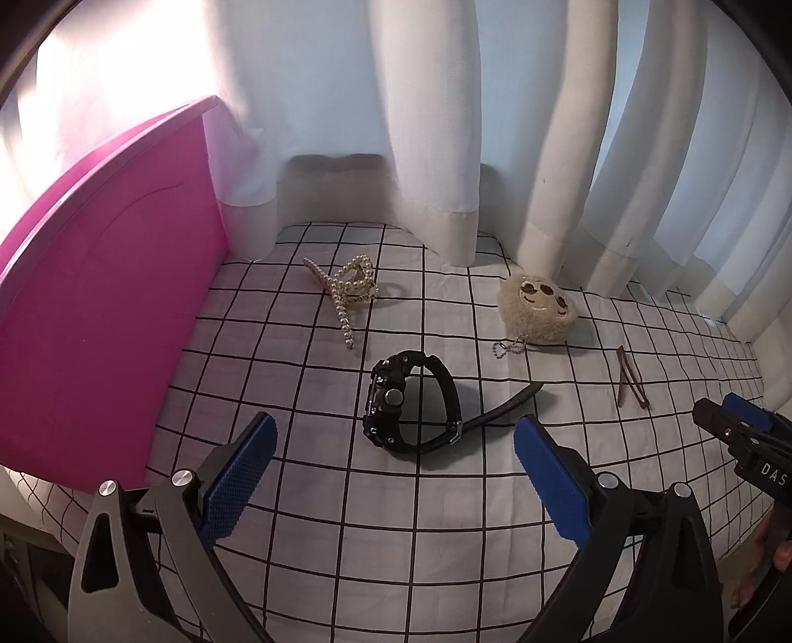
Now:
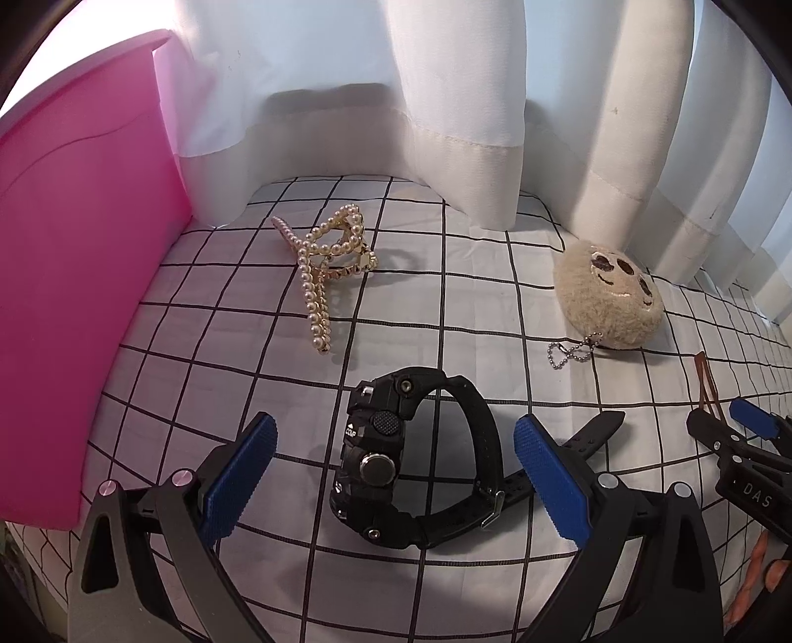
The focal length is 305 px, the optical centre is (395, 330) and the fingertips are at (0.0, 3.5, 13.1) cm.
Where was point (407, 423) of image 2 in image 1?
[403, 391]
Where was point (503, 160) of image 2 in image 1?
[464, 221]
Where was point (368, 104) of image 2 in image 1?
[369, 168]
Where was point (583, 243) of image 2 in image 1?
[519, 275]
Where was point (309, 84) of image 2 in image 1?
[325, 151]
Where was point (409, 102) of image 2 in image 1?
[400, 176]
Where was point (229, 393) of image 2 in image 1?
[285, 378]
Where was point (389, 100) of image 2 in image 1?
[384, 168]
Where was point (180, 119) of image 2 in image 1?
[224, 173]
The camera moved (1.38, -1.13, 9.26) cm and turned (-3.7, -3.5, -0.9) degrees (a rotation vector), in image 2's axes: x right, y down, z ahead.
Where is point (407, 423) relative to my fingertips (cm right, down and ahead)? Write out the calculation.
Same point in image 1: (403, 391)
Lens distortion: small
Corrected for the turn = (403, 391) rotated by (3.7, 3.5, 0.9) degrees = (421, 371)
Disparity in y = 371 - 423 = -52 px
Pixels from centre = 371 - 330 = 41 px
Depth = (focal length * move down - pixels from centre * move ahead) / disparity = (305 * (-1.13) - 41 * 9.26) / (-52) = (-344.65 - 379.66) / (-52) = -724.31 / (-52) = 13.9 cm
Right of the camera ~ 0.5 cm
Down from the camera ~ 4.4 cm
Offset = (right, down, depth) - fingertips = (0.5, 4.4, 13.9) - (0.0, 3.5, 13.1) = (0.5, 0.9, 0.8) cm
Would closing now pinch that exact spot? maybe
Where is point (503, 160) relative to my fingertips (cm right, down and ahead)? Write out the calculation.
Same point in image 1: (464, 221)
Lens distortion: too large to triangulate
Depth ~ 15.6 cm
Right of the camera ~ 6.5 cm
Down from the camera ~ -10.3 cm
Offset = (right, down, depth) - fingertips = (6.5, -10.3, 15.6) - (0.0, 3.5, 13.1) = (6.5, -13.8, 2.5) cm
Would closing now pinch that exact spot? no
